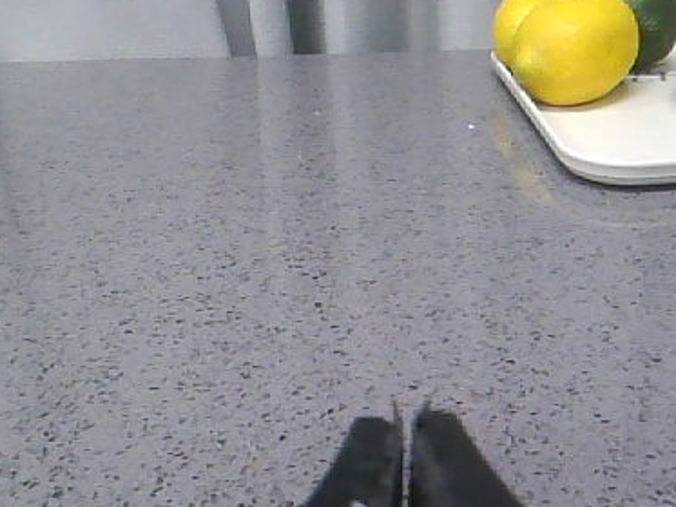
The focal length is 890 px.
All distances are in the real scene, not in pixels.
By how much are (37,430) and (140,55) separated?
0.485 m

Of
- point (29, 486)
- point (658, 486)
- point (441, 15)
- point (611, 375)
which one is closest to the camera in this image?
point (658, 486)

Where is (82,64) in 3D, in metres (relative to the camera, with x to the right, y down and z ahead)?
(-0.195, -0.145, 0.703)

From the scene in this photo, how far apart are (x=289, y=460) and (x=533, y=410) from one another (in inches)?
2.78

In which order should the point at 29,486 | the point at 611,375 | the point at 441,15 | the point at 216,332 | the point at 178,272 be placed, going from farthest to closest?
the point at 441,15, the point at 178,272, the point at 216,332, the point at 611,375, the point at 29,486

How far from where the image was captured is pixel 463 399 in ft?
0.847

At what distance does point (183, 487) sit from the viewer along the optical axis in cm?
23.4

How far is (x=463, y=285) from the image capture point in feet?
1.067

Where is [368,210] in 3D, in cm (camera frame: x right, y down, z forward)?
(1.4, -1.9, 39.9)

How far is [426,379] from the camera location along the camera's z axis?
0.270 metres

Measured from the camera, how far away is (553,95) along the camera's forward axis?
0.503 metres

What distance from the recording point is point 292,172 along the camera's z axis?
45.4 centimetres

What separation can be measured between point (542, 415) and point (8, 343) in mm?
182

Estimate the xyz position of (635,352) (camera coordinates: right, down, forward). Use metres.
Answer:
(0.093, 0.031, 0.273)

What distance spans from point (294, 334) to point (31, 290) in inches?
4.41

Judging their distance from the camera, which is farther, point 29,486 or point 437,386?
point 437,386

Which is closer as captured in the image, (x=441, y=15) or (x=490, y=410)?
(x=490, y=410)

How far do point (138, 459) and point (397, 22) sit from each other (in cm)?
52.6

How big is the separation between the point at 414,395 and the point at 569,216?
0.494 ft

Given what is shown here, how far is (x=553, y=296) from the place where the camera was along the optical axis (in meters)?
0.312

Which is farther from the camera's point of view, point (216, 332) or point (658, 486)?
point (216, 332)

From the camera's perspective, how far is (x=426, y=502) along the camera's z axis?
3.91 inches

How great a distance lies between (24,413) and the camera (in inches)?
10.71
